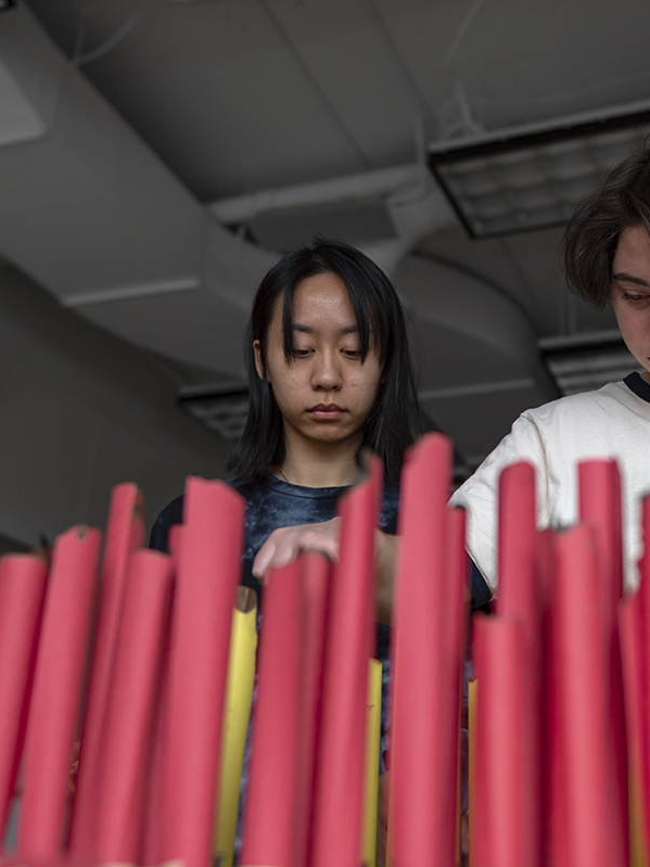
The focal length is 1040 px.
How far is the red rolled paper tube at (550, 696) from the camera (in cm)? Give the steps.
Endpoints: (545, 529), (554, 864)
True size: about 12.7 cm
Size in pixels = sqrt((554 - 545)^2 + (864 - 529)^2) = 335 px
Depth = focal length * true size / size in pixels = 1040 * 12.7 / 335 = 39.4 cm
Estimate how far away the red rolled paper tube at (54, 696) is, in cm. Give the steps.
Endpoints: (78, 526), (33, 864)
True size: about 13.7 cm
Size in pixels = sqrt((78 - 33)^2 + (864 - 526)^2) = 341 px
Depth = focal length * true size / size in pixels = 1040 * 13.7 / 341 = 41.8 cm
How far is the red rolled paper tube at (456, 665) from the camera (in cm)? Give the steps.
Endpoints: (458, 508), (456, 864)
True size: about 14.1 cm
Size in pixels = sqrt((458 - 456)^2 + (864 - 508)^2) = 356 px
Depth = focal length * true size / size in pixels = 1040 * 14.1 / 356 = 41.2 cm
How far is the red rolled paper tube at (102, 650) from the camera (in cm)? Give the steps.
Endpoints: (131, 482), (84, 862)
True size: about 16.1 cm
Size in pixels = sqrt((131 - 84)^2 + (862 - 482)^2) = 383 px
Depth = focal length * true size / size in pixels = 1040 * 16.1 / 383 = 43.7 cm
